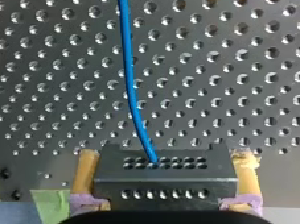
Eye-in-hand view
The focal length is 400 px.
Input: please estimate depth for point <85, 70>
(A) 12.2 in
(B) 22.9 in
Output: A
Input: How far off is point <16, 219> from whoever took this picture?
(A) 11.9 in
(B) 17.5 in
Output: B
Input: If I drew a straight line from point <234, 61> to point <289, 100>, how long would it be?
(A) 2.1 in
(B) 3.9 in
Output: A
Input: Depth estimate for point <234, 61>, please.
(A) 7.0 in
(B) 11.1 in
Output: B
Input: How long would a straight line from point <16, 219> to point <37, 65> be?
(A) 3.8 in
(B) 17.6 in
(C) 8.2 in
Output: C
